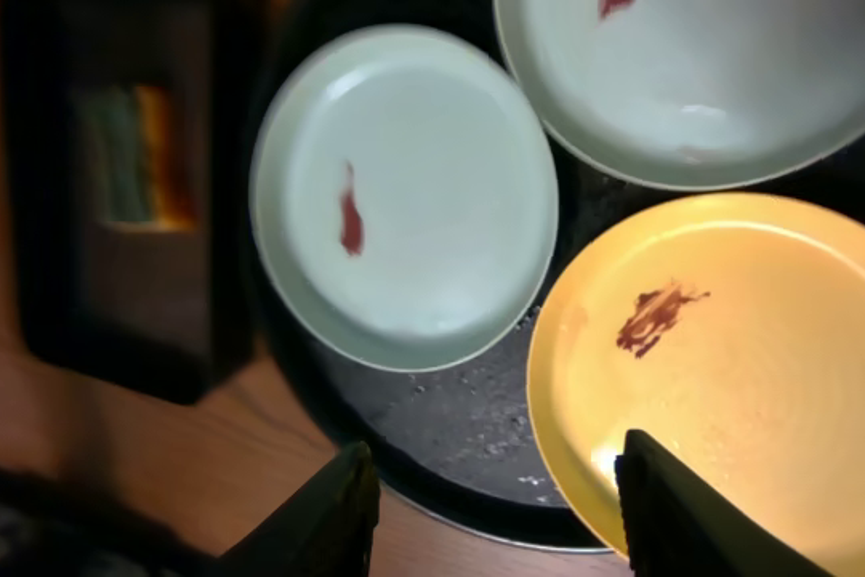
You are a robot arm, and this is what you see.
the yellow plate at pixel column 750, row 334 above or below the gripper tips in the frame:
above
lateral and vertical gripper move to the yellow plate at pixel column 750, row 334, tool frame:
right by 0.123 m, down by 0.049 m
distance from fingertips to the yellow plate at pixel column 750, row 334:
0.191 m
